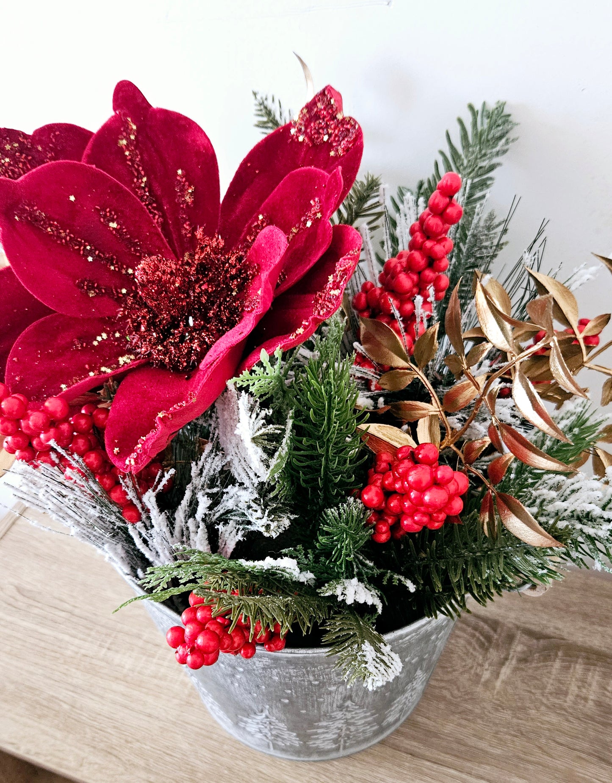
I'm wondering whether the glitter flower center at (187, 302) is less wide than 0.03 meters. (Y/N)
N.
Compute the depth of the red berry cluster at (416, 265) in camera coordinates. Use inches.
Close to 15.2 inches.
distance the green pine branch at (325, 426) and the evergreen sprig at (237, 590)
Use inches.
It's about 3.1 inches.
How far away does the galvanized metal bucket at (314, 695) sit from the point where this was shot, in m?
About 0.429 meters from the camera.
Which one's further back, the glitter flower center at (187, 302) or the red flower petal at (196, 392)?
Probably the glitter flower center.
